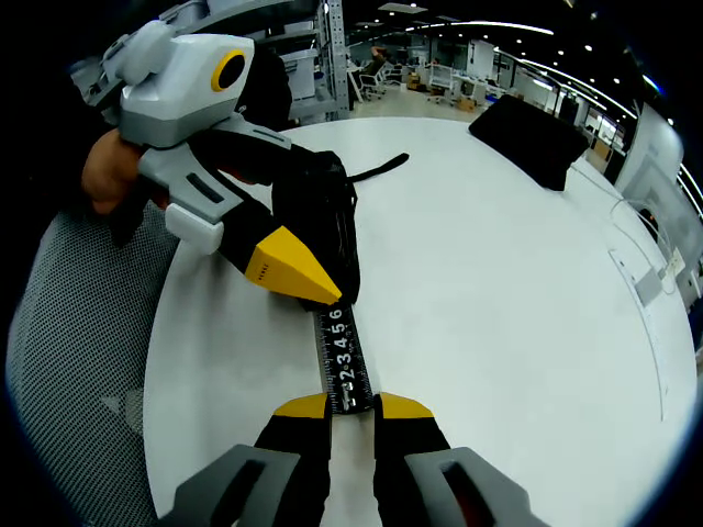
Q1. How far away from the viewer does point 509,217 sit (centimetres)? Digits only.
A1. 20

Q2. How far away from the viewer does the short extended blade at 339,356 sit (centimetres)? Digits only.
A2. 13

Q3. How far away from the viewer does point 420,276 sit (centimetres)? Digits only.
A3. 17

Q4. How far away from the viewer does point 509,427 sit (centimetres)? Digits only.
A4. 10

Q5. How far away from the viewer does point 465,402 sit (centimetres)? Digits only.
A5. 12

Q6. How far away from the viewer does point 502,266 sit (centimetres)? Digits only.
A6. 17

